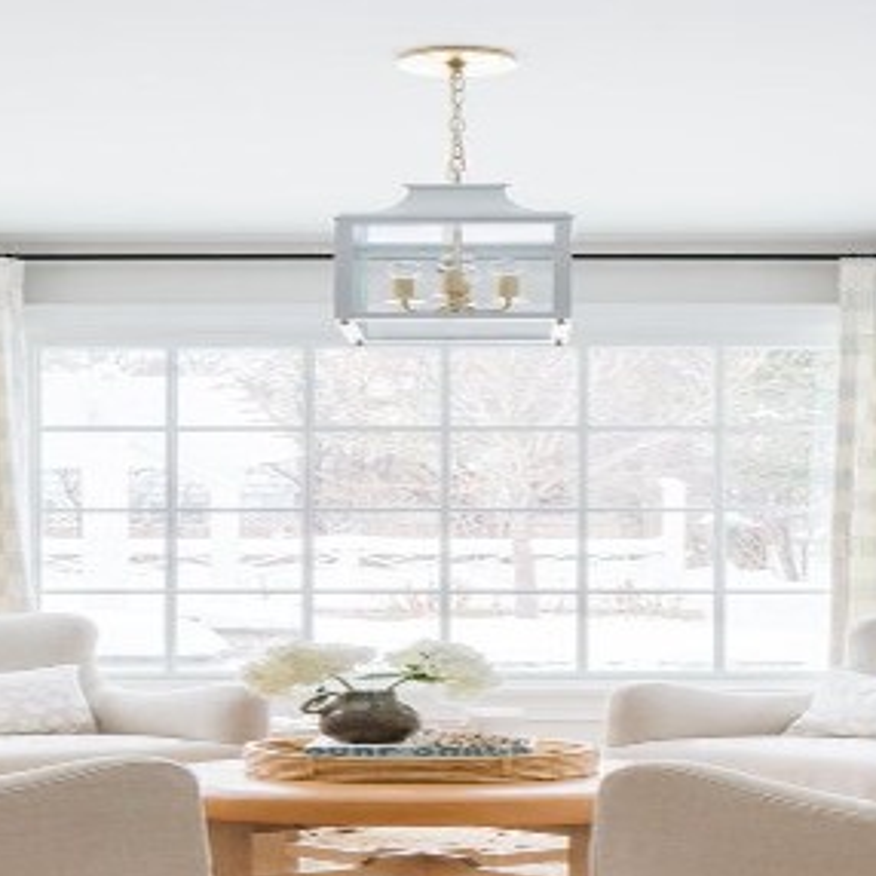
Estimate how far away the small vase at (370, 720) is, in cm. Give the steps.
Opposite edges: (306, 710), (415, 708)
Physical size ≈ 26.3 cm
Size in the image = √((415 - 306)² + (710 - 708)²) = 109 px
Focal length ≈ 2200 px
Depth = focal length · physical size / size in the image = 2200 · 26.3 / 109 = 530.8 cm
